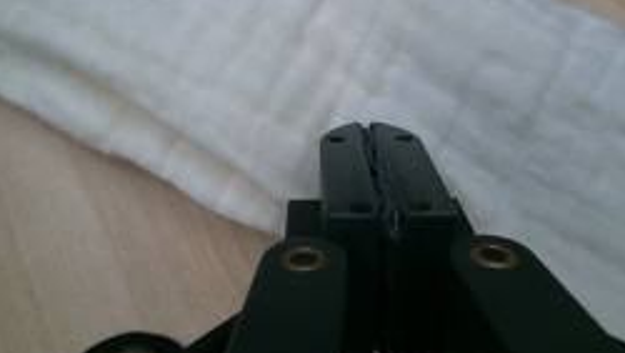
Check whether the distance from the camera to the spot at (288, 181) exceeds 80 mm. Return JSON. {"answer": true}
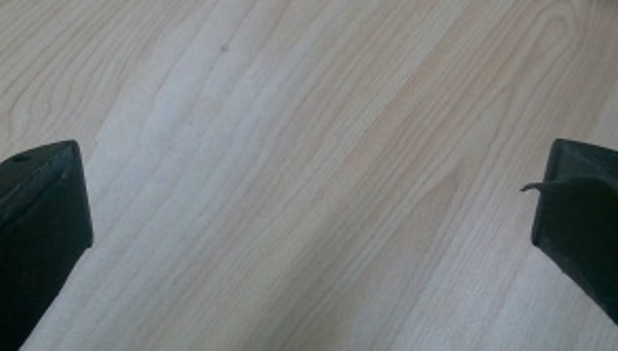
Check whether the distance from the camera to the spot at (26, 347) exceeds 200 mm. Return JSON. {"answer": false}
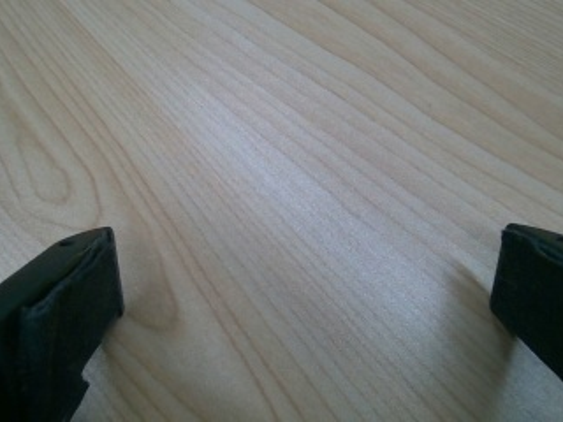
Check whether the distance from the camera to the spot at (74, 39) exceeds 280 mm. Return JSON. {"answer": false}
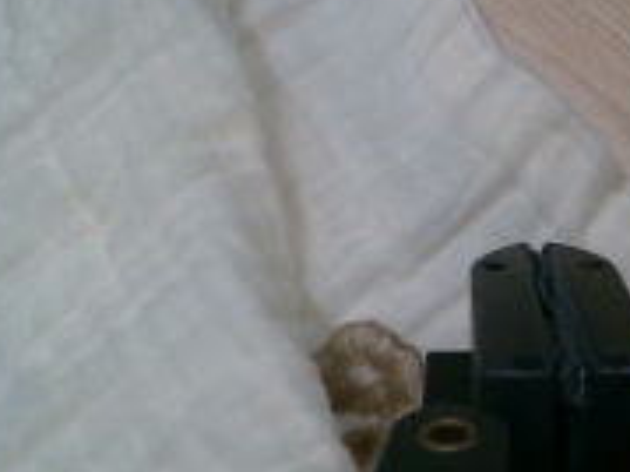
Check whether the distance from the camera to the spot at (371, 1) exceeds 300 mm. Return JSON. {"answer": false}
